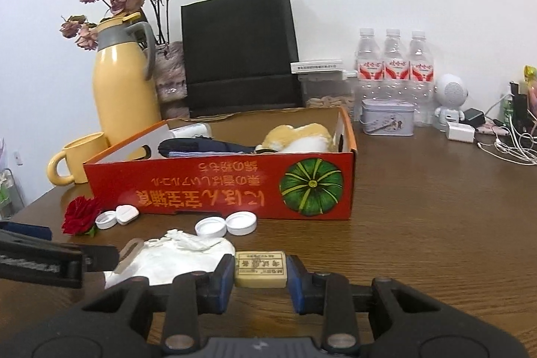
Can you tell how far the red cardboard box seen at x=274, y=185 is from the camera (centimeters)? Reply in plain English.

From the viewpoint of this photo, the red cardboard box seen at x=274, y=185 is 26.0 cm away.

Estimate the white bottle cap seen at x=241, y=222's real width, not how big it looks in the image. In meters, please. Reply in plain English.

The width of the white bottle cap seen at x=241, y=222 is 0.030 m.

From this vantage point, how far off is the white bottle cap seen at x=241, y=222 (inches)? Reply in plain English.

The distance between the lens and the white bottle cap seen at x=241, y=222 is 10.5 in.

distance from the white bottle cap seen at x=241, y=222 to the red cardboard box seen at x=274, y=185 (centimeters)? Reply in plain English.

The white bottle cap seen at x=241, y=222 and the red cardboard box seen at x=274, y=185 are 4.8 cm apart.

